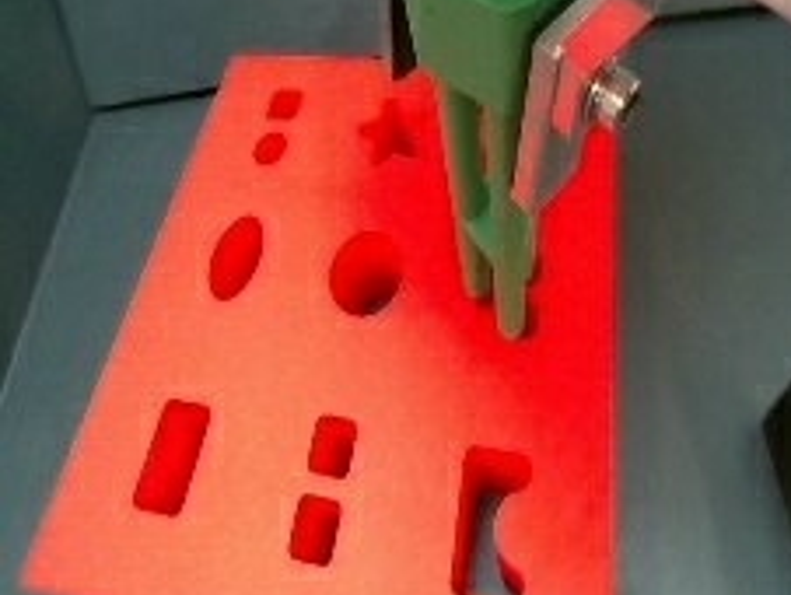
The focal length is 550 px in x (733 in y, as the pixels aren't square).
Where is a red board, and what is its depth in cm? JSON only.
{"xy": [299, 418], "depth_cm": 23.2}
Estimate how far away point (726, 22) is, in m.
0.368
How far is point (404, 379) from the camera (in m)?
0.234
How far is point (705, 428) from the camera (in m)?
0.257
